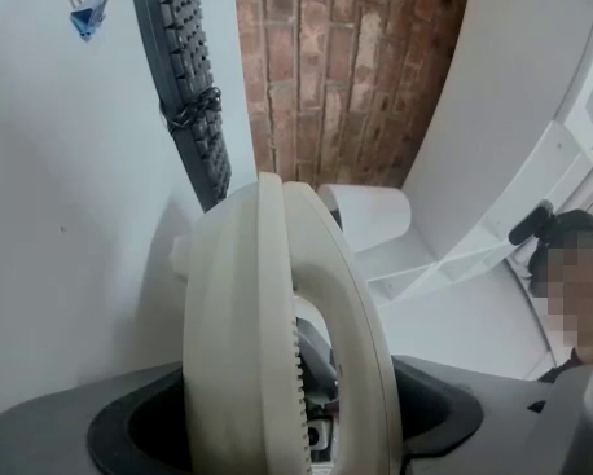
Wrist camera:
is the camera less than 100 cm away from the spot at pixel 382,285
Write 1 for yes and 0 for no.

1

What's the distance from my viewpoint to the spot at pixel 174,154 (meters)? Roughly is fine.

The spot at pixel 174,154 sits about 0.17 m away.

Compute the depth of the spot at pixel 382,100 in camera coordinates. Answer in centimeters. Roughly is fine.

Approximately 41 cm.

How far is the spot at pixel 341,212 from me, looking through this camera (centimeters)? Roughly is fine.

34 cm from the camera.

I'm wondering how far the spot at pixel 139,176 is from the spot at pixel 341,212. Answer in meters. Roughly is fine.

It comes to 0.29 m.

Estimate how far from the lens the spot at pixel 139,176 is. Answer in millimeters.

It's about 114 mm away.

